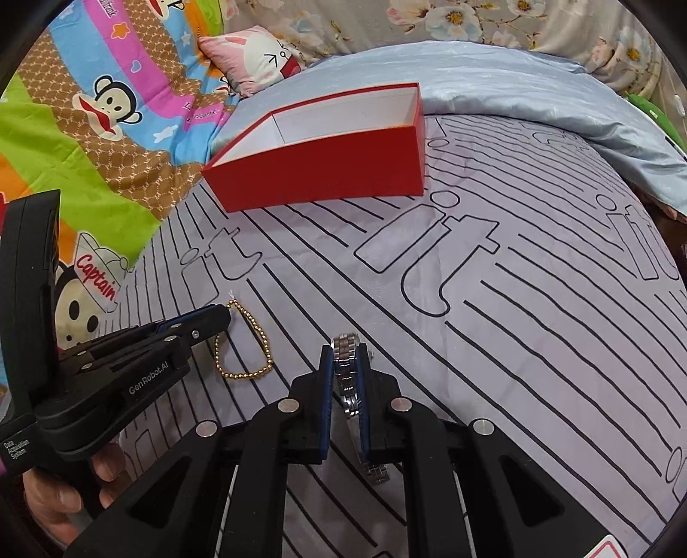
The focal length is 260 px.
Query: Please report the distance between the lens and the spot at pixel column 372, row 244.
Result: about 19.4 centimeters
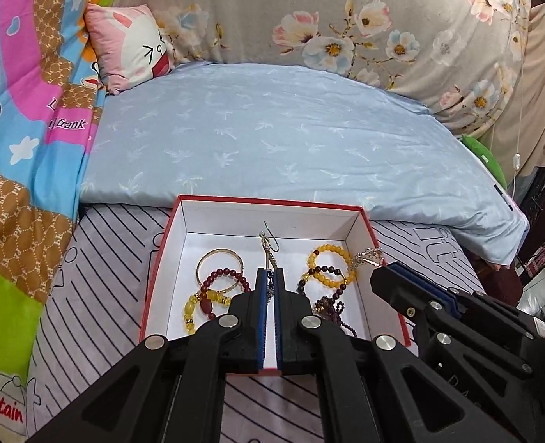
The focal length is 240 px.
Query: Please report the distance between the lens and the spot at pixel column 122, row 382.
Result: about 4.8 centimeters
